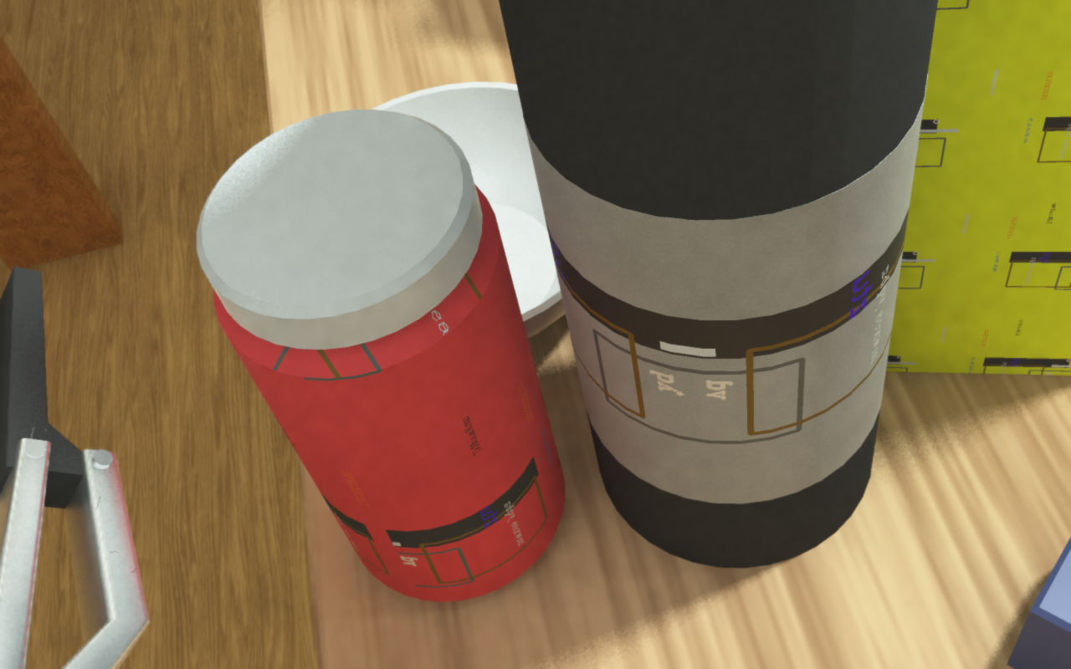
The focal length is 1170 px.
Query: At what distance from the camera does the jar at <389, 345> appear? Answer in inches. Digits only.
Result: 10.3
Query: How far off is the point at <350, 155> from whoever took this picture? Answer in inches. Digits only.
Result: 10.9
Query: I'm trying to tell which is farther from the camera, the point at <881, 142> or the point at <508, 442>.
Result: point at <508, 442>
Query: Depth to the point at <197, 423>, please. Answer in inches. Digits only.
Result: 59.0
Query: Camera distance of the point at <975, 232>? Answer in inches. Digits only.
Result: 13.0
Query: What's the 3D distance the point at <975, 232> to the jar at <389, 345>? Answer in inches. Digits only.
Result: 6.8
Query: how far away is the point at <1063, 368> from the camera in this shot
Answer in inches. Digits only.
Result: 14.7
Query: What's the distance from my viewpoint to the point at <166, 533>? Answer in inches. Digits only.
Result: 55.3
